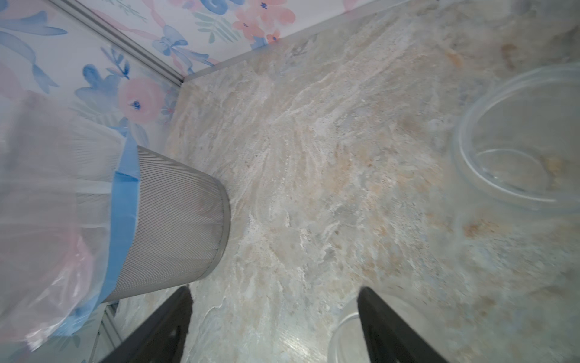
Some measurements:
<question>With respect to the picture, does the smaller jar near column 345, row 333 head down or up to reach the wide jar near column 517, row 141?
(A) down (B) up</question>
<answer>B</answer>
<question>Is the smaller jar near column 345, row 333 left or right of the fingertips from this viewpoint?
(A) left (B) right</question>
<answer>B</answer>
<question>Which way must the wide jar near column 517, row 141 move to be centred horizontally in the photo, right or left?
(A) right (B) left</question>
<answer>B</answer>
